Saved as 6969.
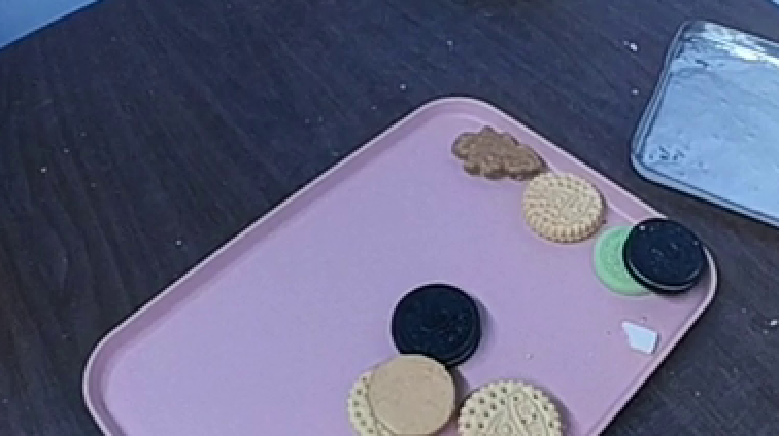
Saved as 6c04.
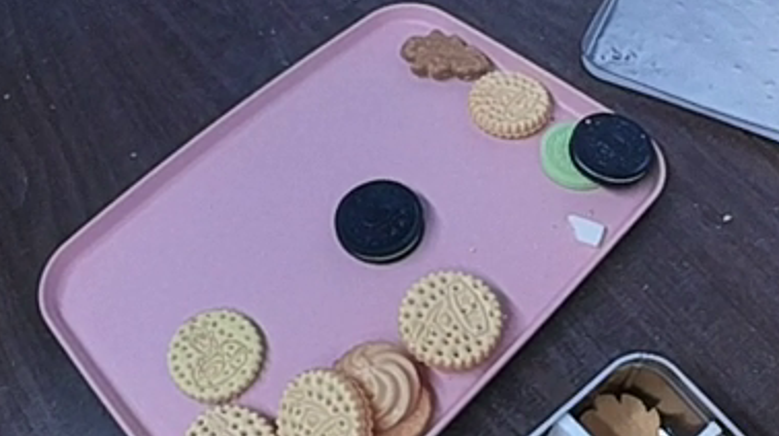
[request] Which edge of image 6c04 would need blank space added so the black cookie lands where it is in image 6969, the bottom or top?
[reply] top
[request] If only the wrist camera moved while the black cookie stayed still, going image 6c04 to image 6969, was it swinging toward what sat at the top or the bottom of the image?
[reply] the top
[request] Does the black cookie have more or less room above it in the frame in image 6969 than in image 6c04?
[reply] more
